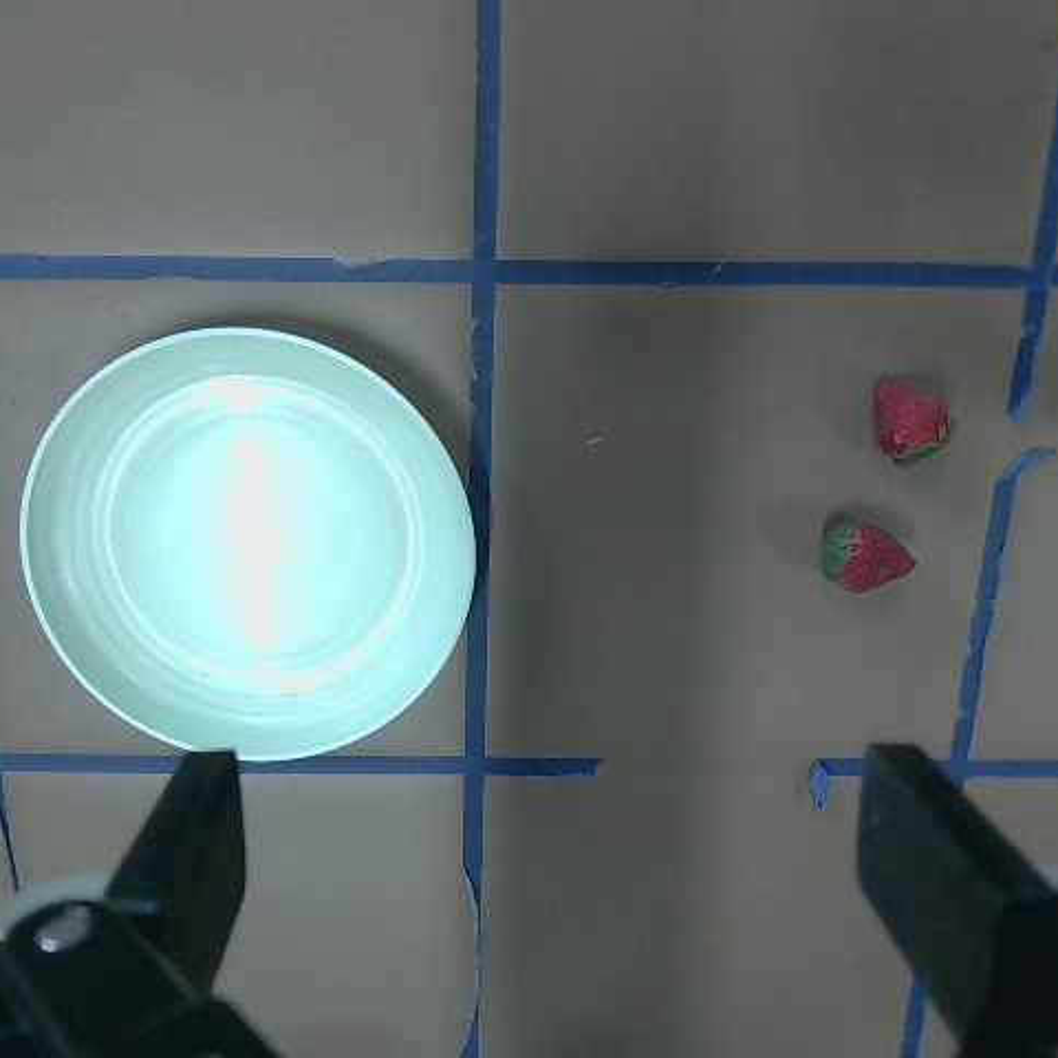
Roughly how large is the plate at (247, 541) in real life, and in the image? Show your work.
True size ≈ 19.6 cm
Opposite edges: (20, 544), (472, 544)
Size in pixels = 472 - 20 = 452 px
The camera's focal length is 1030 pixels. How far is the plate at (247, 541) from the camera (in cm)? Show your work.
Depth = focal length × true size / size in pixels = 1030 × 19.6 / 452 = 44.7 cm
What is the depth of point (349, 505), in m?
0.460
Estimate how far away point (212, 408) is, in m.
0.446
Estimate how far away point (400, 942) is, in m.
0.537
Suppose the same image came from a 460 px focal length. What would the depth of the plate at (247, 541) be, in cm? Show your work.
Depth = focal length × true size / size in pixels = 460 × 19.6 / 452 = 19.9 cm
